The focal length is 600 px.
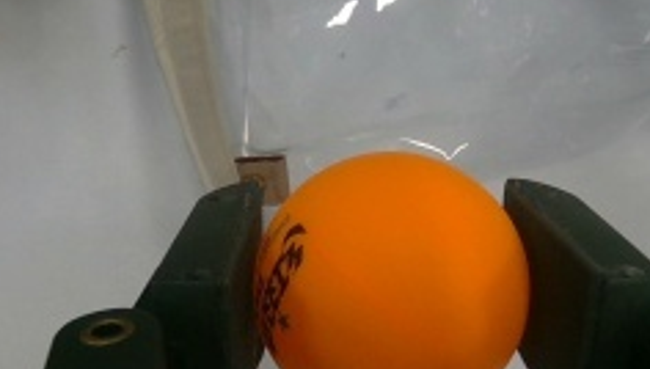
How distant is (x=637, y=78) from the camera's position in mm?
263

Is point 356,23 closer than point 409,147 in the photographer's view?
No

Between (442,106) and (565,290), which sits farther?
(442,106)

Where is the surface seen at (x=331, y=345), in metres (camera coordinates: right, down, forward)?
(0.001, 0.023, 0.083)

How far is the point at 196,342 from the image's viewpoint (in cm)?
7.7

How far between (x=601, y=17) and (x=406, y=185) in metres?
0.230

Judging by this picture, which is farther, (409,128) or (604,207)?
(409,128)

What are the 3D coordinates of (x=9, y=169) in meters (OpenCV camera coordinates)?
(-0.148, -0.007, 0.285)

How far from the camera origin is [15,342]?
250 millimetres

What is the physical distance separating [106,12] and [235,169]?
0.525 feet

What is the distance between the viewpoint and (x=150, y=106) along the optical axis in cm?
28.9

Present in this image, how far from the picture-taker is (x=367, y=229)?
0.086m

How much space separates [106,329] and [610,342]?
0.211 ft

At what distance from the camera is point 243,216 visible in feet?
0.317

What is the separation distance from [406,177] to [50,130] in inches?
9.68

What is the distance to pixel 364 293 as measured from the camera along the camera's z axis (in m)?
0.082

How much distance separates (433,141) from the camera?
263 millimetres

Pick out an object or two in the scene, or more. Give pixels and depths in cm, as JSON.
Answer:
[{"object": "orange ball", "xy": [392, 287], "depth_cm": 8.2}]
